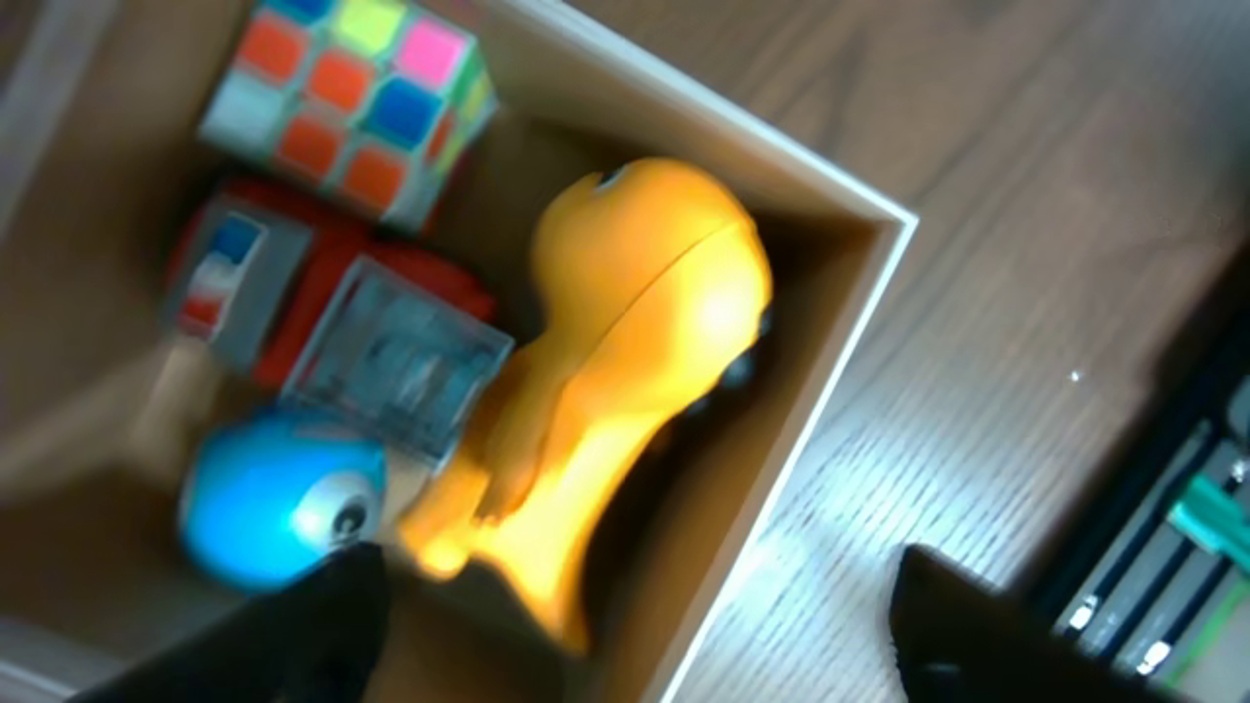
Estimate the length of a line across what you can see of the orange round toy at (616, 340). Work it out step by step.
Actual size ≈ 12.9 cm
Endpoints: (497, 570), (704, 173)
Size in the image = √((704 − 497)² + (570 − 173)²) = 448 px
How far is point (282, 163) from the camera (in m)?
0.17
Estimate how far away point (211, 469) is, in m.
0.18
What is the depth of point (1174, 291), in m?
0.27
